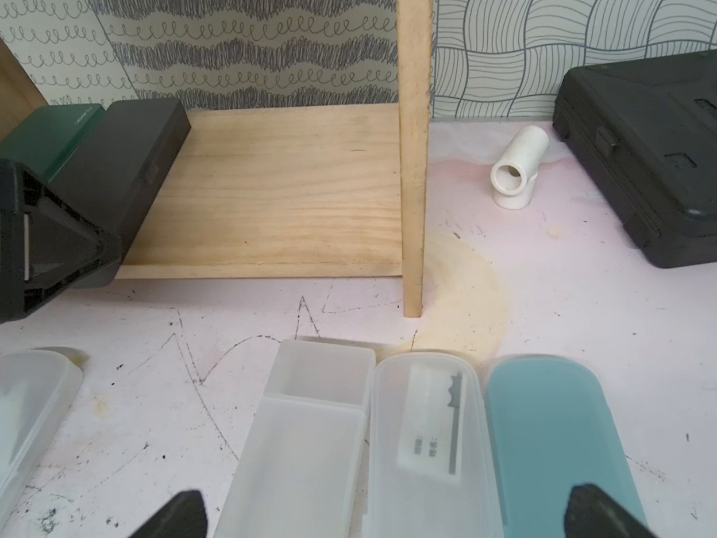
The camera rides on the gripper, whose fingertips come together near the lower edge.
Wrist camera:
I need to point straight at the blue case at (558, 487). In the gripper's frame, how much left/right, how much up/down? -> 4.0 inches to the right and 4.3 inches down
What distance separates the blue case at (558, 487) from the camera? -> 8.9 inches
